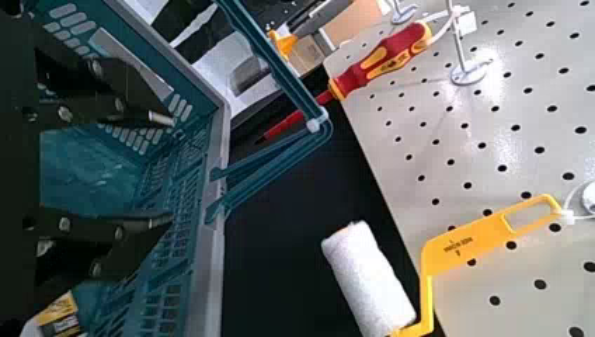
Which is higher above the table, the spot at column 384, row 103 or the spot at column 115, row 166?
the spot at column 115, row 166
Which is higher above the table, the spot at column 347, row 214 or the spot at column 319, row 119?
the spot at column 319, row 119
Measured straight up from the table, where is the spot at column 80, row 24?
27.5 centimetres
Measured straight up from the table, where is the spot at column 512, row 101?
1.6 centimetres
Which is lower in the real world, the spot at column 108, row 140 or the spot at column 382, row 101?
the spot at column 382, row 101
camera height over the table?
26.3 centimetres
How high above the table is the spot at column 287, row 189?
0.0 centimetres
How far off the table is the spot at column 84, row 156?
19.3 centimetres
